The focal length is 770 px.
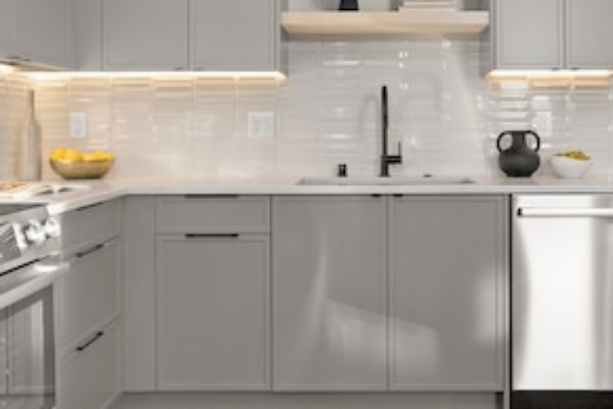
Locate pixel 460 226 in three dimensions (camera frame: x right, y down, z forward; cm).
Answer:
(62, 9, 306)

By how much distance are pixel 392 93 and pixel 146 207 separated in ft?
4.15

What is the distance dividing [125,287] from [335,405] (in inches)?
38.9

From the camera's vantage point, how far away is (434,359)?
3.13 meters

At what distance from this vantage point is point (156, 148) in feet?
12.5

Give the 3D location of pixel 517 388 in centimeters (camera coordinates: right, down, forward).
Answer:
(85, 74, 309)

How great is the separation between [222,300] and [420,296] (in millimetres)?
803

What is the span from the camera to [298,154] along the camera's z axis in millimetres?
3741

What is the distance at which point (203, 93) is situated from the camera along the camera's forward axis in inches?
148

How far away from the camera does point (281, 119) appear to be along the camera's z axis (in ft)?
12.3

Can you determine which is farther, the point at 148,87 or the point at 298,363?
the point at 148,87

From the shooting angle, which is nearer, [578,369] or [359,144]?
[578,369]

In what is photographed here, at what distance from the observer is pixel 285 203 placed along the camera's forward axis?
315 cm

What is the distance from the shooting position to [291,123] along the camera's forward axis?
12.3 ft

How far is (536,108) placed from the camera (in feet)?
11.8

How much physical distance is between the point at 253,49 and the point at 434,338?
4.78 feet

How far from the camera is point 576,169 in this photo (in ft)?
10.8

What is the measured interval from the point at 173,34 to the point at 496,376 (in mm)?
1996

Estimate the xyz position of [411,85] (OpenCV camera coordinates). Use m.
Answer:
(0.51, -0.58, 3.65)

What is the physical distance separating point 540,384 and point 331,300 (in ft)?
2.98

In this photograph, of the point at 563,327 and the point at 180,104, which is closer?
the point at 563,327
